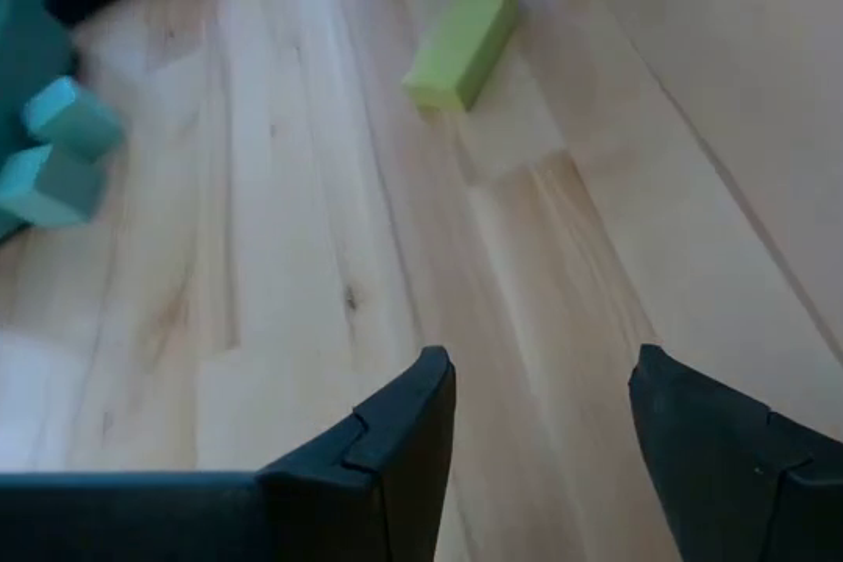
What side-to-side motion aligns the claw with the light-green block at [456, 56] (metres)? left 0.028 metres
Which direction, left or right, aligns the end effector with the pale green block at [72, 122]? left
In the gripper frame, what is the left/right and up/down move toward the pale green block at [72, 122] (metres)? left 0.243 metres, up 0.046 metres
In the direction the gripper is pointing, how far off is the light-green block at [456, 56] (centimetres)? about 15.7 centimetres
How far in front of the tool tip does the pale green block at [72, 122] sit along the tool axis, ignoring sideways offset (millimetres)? about 191 millimetres
